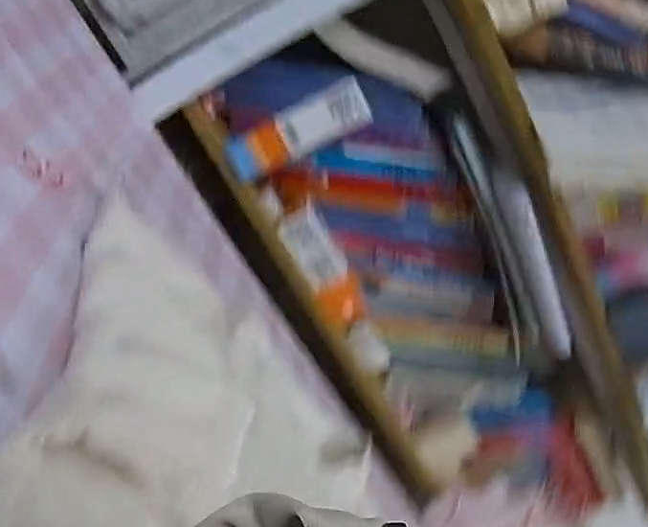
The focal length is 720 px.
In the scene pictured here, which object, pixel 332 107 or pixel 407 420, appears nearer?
pixel 332 107

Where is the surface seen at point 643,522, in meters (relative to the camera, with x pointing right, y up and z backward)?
(0.512, -0.403, -1.011)

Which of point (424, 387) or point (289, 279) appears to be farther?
point (424, 387)

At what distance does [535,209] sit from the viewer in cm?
76.5

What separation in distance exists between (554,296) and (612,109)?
21.1cm

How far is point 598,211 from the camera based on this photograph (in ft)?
2.63

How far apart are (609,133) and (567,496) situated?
0.57 metres

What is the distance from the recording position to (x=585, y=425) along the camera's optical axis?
0.95 metres

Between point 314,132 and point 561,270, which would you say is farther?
point 561,270

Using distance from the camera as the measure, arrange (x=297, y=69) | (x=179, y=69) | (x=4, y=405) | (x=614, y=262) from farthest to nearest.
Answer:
1. (x=614, y=262)
2. (x=297, y=69)
3. (x=179, y=69)
4. (x=4, y=405)

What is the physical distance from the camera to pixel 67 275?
0.41m

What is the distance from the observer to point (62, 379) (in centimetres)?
34.4

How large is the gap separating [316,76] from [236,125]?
3.78 inches

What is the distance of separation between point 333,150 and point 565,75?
0.862ft

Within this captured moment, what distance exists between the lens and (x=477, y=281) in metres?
0.84

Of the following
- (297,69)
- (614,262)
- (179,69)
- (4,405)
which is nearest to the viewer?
(4,405)

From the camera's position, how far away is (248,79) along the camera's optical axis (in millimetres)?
724

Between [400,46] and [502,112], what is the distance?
4.76 inches

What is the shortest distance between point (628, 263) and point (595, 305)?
0.269 feet

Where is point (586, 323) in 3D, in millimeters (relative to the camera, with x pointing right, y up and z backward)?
(318, -67, -830)

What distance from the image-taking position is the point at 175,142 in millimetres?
700

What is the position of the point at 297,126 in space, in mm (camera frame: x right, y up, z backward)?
(-26, 131, -677)

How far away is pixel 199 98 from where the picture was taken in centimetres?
68.7
